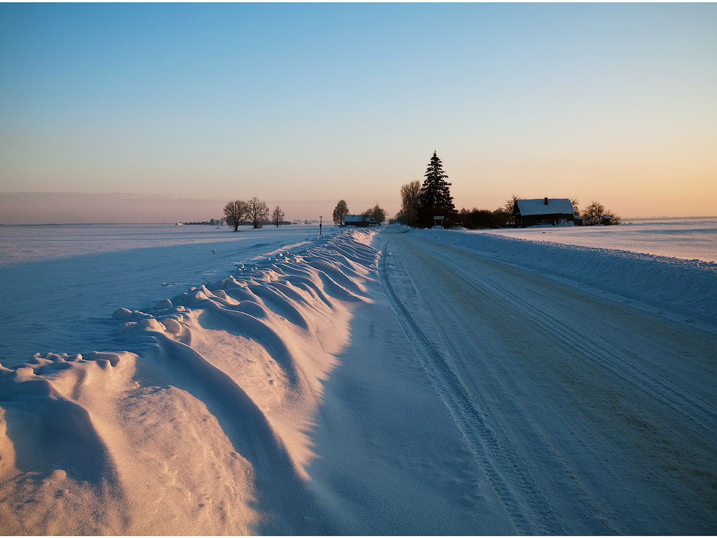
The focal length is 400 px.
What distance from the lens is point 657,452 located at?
10.3ft

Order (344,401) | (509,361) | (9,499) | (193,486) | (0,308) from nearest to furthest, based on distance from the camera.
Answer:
(9,499), (193,486), (344,401), (509,361), (0,308)

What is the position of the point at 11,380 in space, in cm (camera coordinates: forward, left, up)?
(286, 253, -82)

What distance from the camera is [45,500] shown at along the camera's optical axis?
81.8 inches

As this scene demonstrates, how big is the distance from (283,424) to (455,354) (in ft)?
8.56

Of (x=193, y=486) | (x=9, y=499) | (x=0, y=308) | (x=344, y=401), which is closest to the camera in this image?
(x=9, y=499)

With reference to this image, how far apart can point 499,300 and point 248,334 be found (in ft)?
17.4

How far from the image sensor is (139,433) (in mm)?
2744

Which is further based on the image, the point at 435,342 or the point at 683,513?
the point at 435,342

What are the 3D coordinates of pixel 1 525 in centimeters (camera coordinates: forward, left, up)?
(192, 175, -126)

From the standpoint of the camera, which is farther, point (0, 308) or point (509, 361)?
point (0, 308)

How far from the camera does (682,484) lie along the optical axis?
2.81m

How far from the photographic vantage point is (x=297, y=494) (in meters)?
2.65

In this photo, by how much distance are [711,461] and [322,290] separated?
20.1 feet

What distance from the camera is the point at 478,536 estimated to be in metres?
2.47

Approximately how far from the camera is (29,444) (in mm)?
2378

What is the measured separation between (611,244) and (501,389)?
23.2m

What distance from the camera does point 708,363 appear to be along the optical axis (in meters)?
4.81

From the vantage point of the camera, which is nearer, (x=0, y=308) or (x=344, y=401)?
(x=344, y=401)

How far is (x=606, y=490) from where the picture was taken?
2.75 metres

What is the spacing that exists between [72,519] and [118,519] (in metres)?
0.22

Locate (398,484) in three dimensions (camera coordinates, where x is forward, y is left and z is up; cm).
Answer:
(286, -28, -153)

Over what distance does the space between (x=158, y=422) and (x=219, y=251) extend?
23.3 metres
